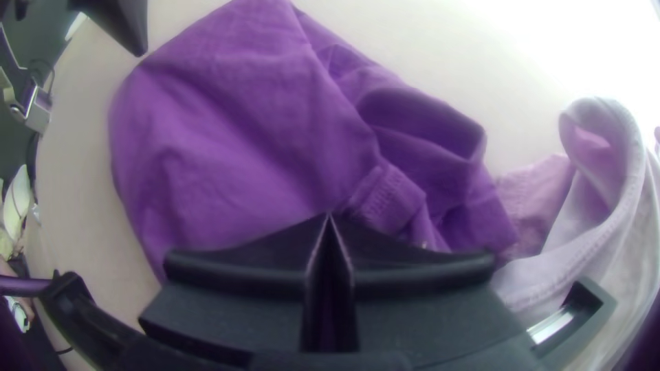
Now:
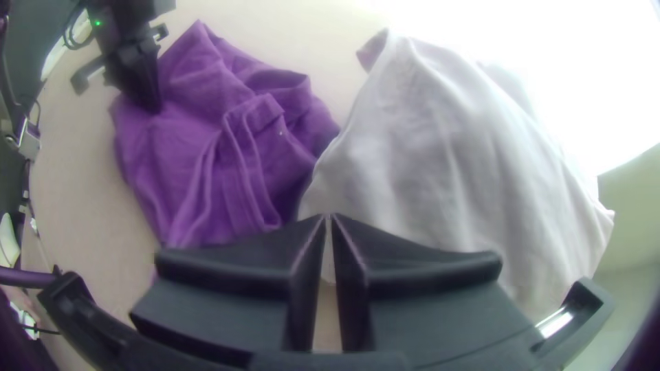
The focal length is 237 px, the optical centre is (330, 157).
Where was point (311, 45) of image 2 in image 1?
[440, 49]
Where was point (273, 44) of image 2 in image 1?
[384, 34]
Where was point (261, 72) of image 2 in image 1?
[389, 92]
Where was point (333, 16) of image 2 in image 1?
[459, 13]
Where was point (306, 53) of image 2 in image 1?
[435, 61]
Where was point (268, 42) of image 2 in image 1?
[377, 30]
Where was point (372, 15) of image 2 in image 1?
[502, 25]
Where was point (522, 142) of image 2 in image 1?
out of view
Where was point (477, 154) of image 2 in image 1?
out of view
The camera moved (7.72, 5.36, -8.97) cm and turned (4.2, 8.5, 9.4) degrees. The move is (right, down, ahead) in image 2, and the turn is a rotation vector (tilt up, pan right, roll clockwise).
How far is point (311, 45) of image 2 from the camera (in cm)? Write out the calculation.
In image 1: (440, 49)
Lens distortion: too large to triangulate
Depth ≈ 28.0 cm
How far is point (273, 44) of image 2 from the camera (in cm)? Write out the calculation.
In image 1: (384, 34)
Lens distortion: too large to triangulate
Depth ≈ 27.7 cm
